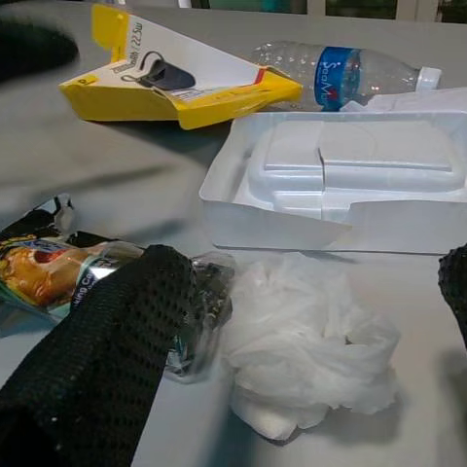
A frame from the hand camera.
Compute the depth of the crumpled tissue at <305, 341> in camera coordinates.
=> Around 0.114m.
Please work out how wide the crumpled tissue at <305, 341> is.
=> Around 0.052m across.
